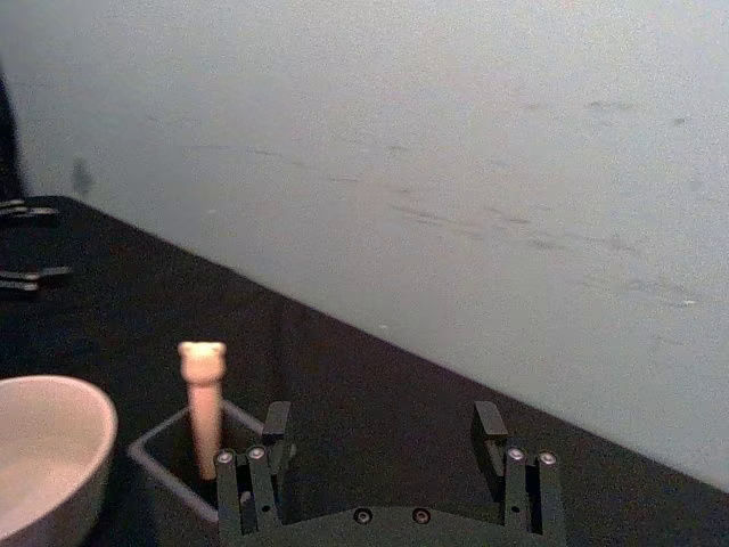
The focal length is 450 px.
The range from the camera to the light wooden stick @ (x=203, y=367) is 22 centimetres.
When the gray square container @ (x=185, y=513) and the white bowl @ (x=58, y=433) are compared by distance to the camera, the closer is the gray square container.
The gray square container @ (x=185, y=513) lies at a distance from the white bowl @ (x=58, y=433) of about 19 centimetres.
